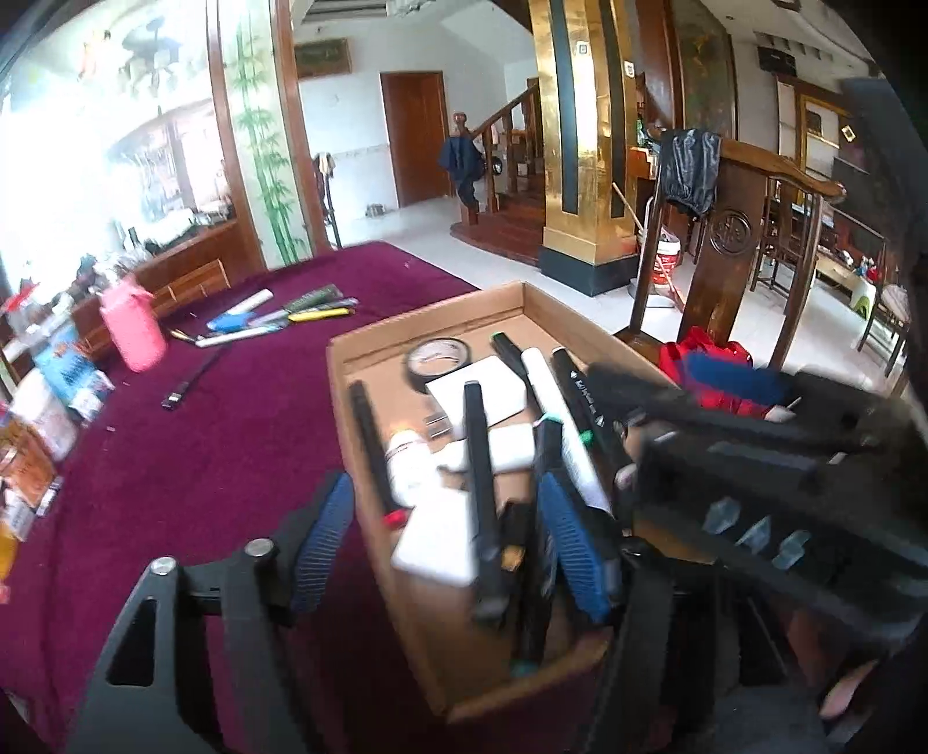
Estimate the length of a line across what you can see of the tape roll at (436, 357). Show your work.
True size ≈ 6.0 cm
Opposite edges: (406, 379), (462, 341)
Apparent size = √((462 − 406)² + (379 − 341)²) = 68 px
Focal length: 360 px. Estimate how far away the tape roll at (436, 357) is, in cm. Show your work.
Distance = focal length × true size ÷ apparent size = 360 × 6.0 ÷ 68 = 31.8 cm
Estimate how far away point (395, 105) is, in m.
3.71
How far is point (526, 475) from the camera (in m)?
0.22
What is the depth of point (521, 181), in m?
3.08
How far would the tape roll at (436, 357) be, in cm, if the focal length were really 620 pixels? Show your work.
Distance = focal length × true size ÷ apparent size = 620 × 6.0 ÷ 68 = 54.7 cm
